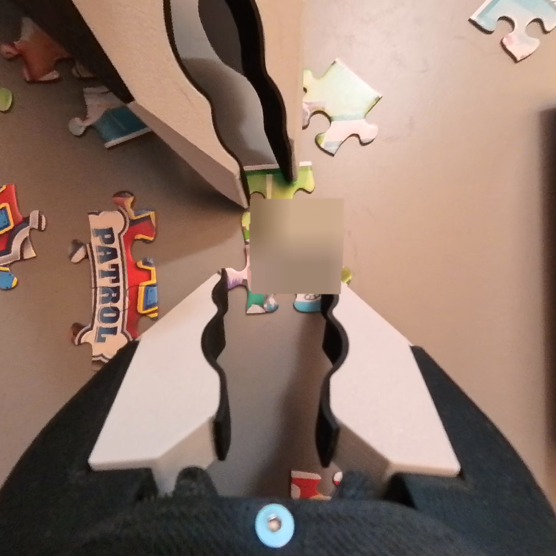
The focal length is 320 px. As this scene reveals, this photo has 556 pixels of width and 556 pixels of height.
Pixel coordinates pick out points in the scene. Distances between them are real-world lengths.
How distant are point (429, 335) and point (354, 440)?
108mm

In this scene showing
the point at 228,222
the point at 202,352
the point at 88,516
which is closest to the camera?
the point at 88,516

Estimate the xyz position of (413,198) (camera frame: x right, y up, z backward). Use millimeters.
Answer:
(67, 39, -164)

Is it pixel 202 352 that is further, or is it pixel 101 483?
pixel 202 352

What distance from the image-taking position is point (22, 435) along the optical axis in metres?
0.149

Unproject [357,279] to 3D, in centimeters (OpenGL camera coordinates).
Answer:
(3.9, -0.2, -15.9)

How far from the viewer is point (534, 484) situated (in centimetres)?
5.7

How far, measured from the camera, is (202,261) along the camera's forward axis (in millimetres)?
160

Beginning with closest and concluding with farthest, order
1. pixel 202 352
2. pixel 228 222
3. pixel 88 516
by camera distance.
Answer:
pixel 88 516, pixel 202 352, pixel 228 222

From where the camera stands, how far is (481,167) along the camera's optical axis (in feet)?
0.544

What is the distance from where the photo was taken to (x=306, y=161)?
166 mm

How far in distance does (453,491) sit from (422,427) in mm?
13

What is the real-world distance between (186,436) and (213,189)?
0.416 ft

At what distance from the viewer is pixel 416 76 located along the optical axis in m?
0.171

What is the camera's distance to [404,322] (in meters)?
0.157

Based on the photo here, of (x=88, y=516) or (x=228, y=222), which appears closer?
(x=88, y=516)

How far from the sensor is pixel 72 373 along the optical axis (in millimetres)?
153

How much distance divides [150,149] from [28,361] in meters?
0.120

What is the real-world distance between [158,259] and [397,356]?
121 millimetres

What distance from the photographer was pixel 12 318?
0.155 meters

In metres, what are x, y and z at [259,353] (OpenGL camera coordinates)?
(-0.009, -0.038, -0.155)

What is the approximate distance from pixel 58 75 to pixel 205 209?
3.93 inches

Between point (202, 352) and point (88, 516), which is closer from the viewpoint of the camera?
point (88, 516)
